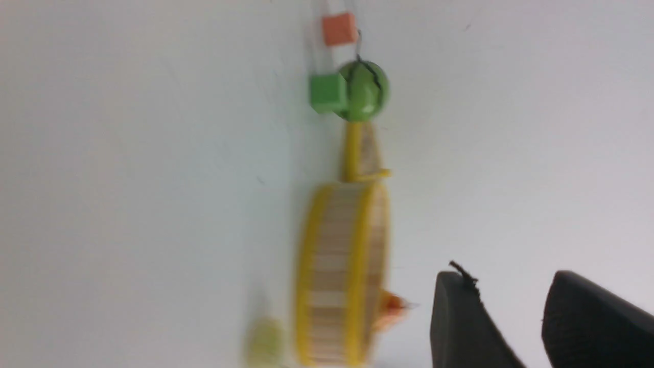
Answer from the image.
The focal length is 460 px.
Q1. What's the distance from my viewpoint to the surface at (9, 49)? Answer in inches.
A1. 6.2 in

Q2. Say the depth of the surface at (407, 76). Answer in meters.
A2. 0.784 m

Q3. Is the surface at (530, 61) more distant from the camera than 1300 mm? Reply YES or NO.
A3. NO

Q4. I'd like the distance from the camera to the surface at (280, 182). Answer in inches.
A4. 15.1 in

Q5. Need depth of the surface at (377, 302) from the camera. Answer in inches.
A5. 24.7 in

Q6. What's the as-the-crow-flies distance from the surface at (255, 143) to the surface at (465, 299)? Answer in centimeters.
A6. 26.2 cm

